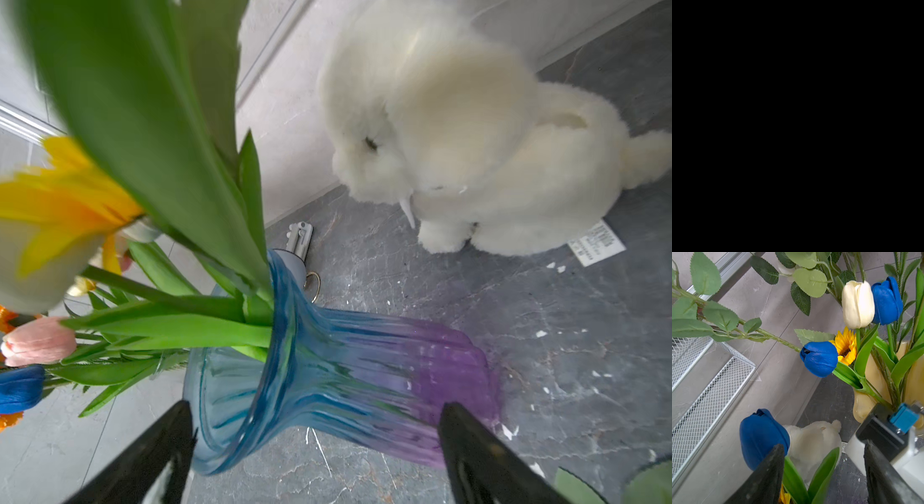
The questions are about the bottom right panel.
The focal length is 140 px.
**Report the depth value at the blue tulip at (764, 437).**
It's 11.3 centimeters away.

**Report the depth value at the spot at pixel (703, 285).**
It's 16.6 centimeters away.

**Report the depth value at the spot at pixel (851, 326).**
It's 14.1 centimeters away.

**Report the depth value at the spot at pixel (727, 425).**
It's 43.2 centimeters away.

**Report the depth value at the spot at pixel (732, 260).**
It's 32.6 centimeters away.

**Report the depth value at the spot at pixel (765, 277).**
It's 22.2 centimeters away.

